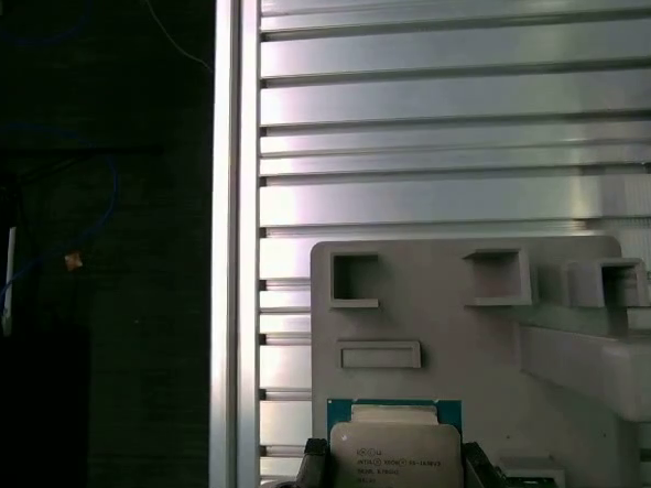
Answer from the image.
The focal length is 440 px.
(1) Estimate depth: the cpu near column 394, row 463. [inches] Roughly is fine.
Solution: around 6 in
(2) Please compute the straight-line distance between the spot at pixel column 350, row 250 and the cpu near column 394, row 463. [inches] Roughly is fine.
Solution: around 7 in
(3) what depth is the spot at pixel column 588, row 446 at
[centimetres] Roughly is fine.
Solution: around 30 cm
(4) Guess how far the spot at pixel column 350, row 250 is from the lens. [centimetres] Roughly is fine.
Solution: around 31 cm
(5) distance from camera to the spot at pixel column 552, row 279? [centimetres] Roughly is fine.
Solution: around 31 cm
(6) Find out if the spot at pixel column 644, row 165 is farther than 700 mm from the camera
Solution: nope
